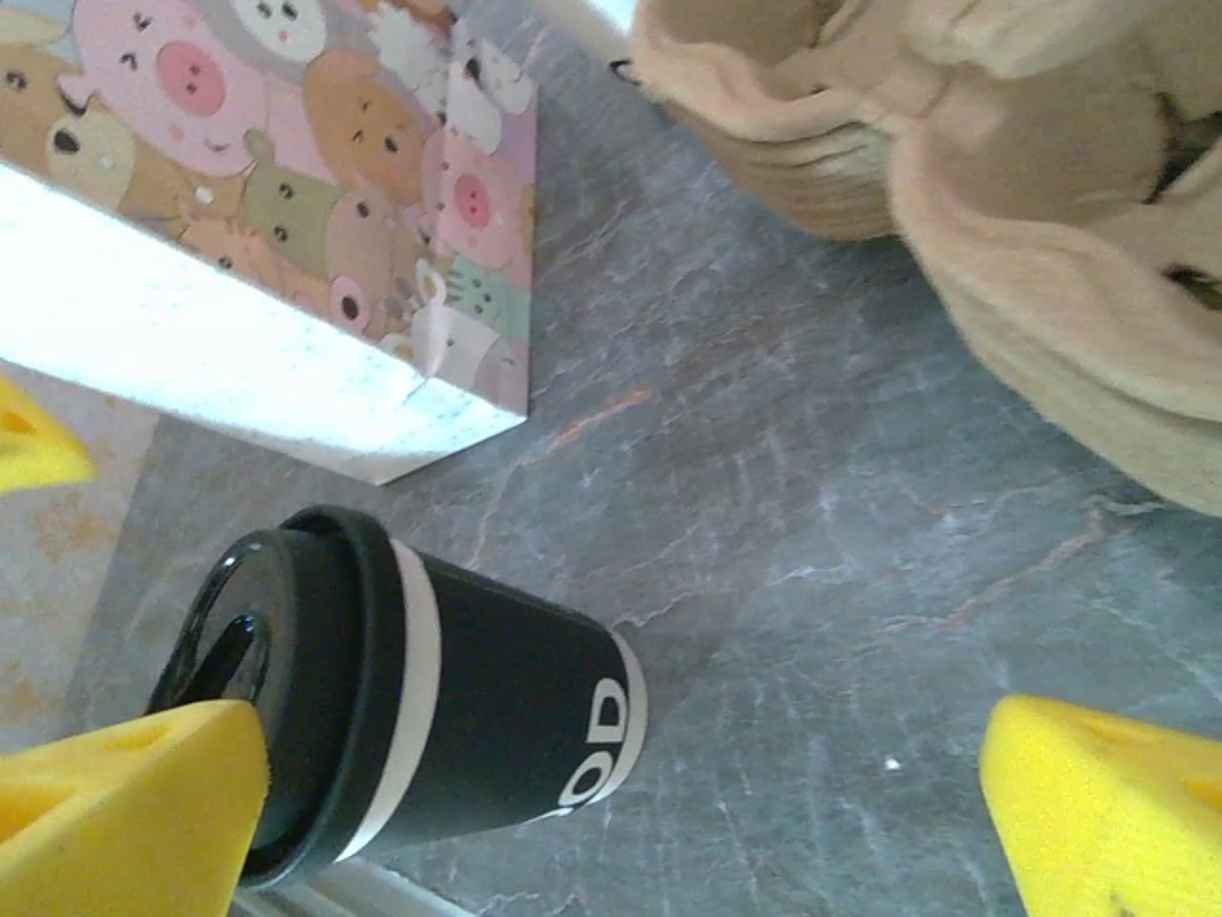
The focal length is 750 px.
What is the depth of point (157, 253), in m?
0.217
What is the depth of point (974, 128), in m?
0.140
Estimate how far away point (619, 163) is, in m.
0.340
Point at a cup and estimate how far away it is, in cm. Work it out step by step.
Pixel: (434, 702)
Opposite edges: (350, 510), (432, 840)
Span in the image = sqrt((432 - 350)^2 + (840 - 510)^2) = 340 px
Actual span: about 8.2 cm
Distance = focal length * actual span / span in the image = 750 * 8.2 / 340 = 18.1 cm
